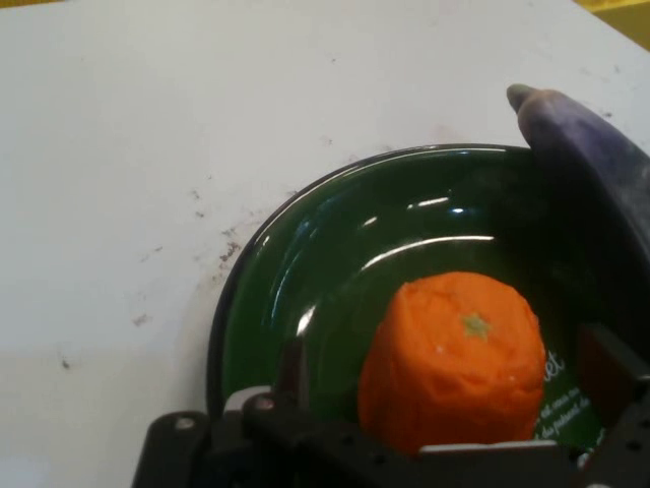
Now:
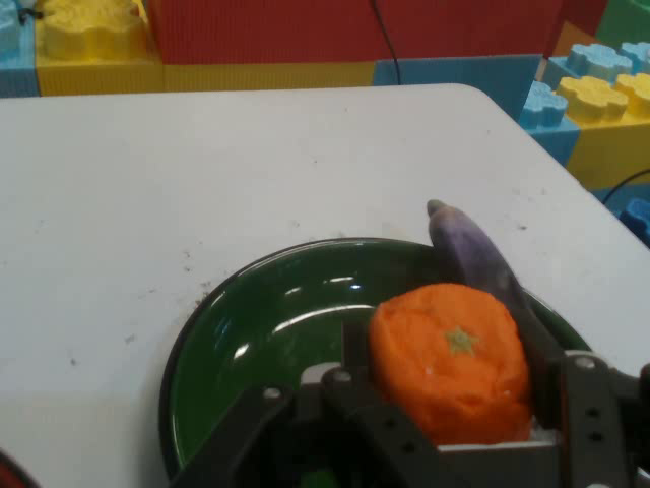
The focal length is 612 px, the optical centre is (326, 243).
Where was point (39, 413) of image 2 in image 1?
[30, 445]
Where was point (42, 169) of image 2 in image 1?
out of view
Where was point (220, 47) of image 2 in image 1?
out of view
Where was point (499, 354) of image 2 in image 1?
moved
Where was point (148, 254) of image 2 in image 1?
[144, 201]
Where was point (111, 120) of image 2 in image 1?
[63, 34]
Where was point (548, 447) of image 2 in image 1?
on the gripper
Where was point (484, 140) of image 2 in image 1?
[531, 15]
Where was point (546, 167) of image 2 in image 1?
[612, 39]
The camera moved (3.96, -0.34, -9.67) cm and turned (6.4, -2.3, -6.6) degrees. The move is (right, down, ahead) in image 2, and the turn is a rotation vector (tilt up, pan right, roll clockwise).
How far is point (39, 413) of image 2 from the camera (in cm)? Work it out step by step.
Same point in image 1: (30, 445)
Lens distortion: small
Corrected for the turn = (30, 445) rotated by (-6.4, 2.3, 6.6) degrees = (23, 484)
Parallax in y = 484 - 413 = 71 px
Pixels from centre = 484 - 243 = 241 px
Depth = (focal length * move down - pixels from centre * move ahead) / parallax = (612 * (-0.34) - 241 * (-9.67)) / 71 = (-208.08 - (-2330.47)) / 71 = 2122.39 / 71 = 29.9 cm
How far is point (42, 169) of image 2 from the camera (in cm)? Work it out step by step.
Same point in image 1: out of view, so can't triangulate
Depth by eye ~ 44.2 cm
